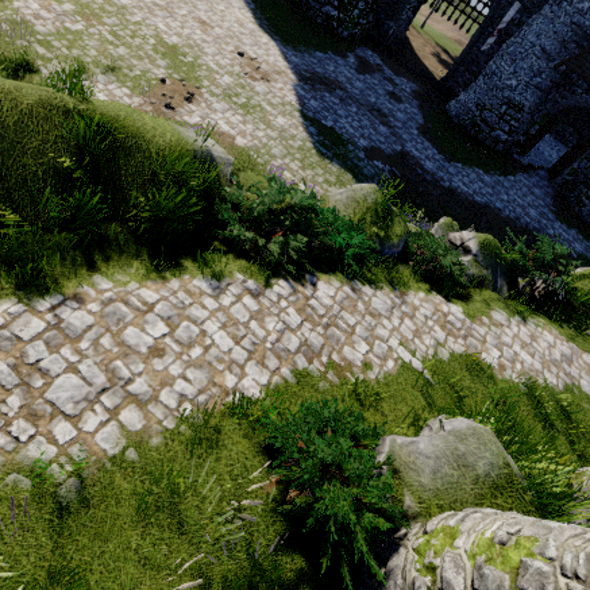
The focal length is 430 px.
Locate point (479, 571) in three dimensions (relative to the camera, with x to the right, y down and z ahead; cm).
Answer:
(185, 275, 459)

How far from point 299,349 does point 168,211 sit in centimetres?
341

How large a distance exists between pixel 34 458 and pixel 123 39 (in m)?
15.7

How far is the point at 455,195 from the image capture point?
19.5 m

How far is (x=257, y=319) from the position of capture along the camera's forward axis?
7426mm

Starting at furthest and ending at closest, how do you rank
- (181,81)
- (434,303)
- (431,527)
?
(181,81), (434,303), (431,527)

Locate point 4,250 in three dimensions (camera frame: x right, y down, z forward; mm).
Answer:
(-4057, -640, 5945)

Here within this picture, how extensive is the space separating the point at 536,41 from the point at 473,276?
1655 cm

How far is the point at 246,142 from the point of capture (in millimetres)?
14702

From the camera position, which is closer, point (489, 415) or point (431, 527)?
point (431, 527)

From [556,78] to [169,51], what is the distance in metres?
19.6

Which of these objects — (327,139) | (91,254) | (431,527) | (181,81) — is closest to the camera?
(431,527)

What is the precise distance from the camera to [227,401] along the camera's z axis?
575 cm

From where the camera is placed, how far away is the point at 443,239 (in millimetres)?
12412

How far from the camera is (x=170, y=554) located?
4.95 metres

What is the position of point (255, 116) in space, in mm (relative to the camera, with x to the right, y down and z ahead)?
(-1488, -6793, 15880)

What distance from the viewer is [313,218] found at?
31.9 ft

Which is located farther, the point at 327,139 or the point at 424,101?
the point at 424,101

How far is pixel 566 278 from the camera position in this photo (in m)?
13.4

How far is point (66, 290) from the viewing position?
6.15 m

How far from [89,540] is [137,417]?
4.39 ft

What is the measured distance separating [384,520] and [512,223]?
721 inches

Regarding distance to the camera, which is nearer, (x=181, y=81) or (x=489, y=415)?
(x=489, y=415)
